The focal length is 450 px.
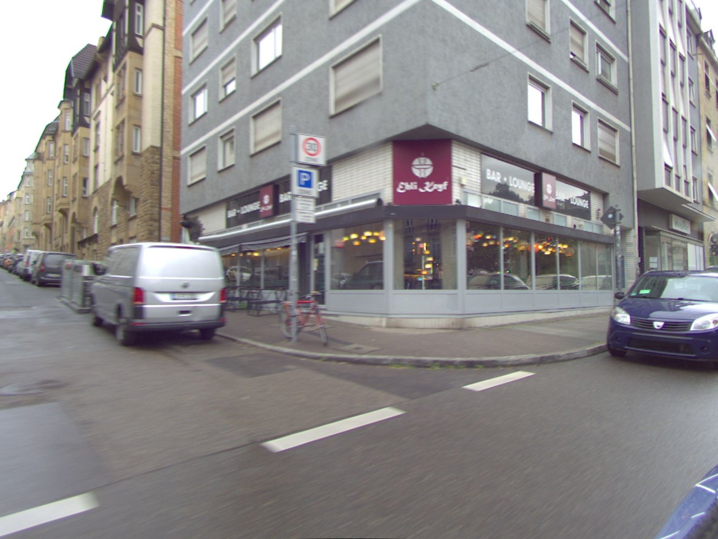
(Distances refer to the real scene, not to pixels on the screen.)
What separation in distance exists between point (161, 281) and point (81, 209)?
35679mm

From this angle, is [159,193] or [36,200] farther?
[36,200]

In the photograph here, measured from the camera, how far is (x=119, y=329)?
872 cm

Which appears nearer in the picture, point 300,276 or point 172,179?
point 300,276

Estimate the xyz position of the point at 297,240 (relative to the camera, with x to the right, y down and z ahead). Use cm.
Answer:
(-177, -79, 1272)

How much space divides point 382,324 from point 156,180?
64.2ft

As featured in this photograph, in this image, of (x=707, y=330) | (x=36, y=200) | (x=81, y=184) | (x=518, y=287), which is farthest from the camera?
(x=36, y=200)

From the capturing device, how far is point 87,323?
11034 mm

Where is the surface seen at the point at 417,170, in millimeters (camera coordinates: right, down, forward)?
(1390, -2262, 10581)

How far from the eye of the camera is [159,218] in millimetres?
24811

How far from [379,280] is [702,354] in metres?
6.15

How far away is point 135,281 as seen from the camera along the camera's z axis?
8.06 meters

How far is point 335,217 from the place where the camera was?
11480 mm

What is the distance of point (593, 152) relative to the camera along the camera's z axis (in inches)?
610

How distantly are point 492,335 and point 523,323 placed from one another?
87.0 inches

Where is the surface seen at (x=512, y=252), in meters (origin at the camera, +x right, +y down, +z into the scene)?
(4.35, -0.48, 12.70)

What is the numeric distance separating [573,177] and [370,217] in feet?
26.3

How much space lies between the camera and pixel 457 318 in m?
10.1

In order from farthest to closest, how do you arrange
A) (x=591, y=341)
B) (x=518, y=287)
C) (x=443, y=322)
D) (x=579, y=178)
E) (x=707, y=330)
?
(x=579, y=178)
(x=518, y=287)
(x=443, y=322)
(x=591, y=341)
(x=707, y=330)

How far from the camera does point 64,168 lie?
4518cm

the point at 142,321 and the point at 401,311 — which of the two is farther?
the point at 401,311

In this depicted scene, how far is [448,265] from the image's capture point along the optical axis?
10.3m

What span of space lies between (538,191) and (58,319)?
13535 mm
